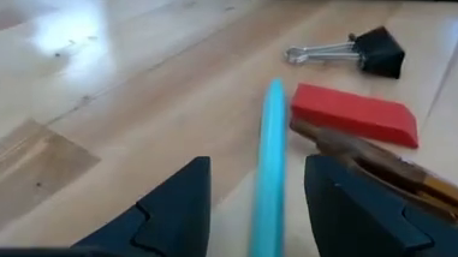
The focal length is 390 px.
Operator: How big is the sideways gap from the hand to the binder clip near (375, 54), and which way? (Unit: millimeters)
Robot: Right: 58 millimeters.
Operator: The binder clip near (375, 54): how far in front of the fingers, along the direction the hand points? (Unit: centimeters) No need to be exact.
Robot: 8 centimeters.
